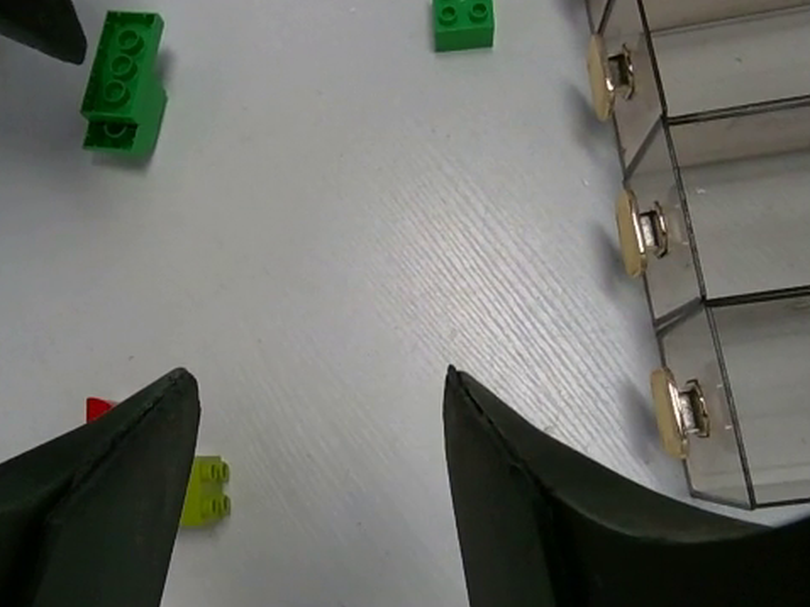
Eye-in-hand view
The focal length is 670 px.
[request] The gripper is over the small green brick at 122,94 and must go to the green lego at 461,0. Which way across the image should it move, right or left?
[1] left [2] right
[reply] 2
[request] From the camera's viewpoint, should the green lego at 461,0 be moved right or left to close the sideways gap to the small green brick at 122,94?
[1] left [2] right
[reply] 1
